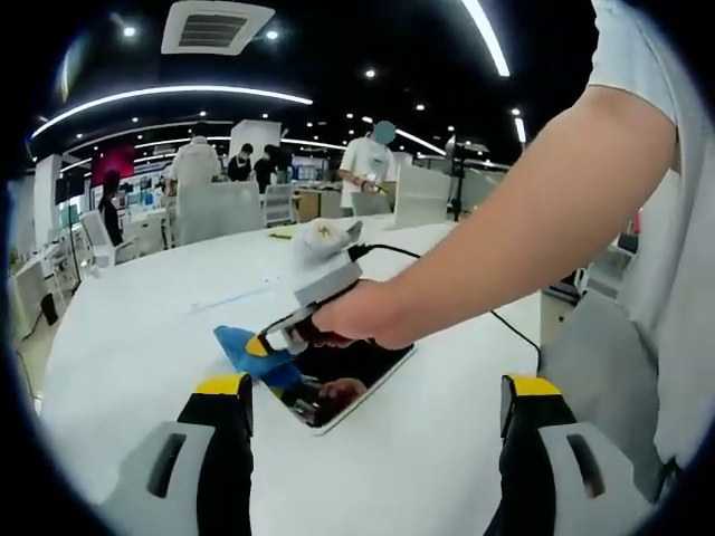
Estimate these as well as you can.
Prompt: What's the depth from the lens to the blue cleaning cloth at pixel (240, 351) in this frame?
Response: about 0.28 m

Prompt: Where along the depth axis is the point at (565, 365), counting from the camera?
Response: about 0.33 m

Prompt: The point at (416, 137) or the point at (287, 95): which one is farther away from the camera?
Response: the point at (416, 137)

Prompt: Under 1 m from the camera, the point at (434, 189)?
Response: no

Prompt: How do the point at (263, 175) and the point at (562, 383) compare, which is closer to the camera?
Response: the point at (562, 383)

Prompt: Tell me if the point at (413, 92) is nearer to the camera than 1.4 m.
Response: no

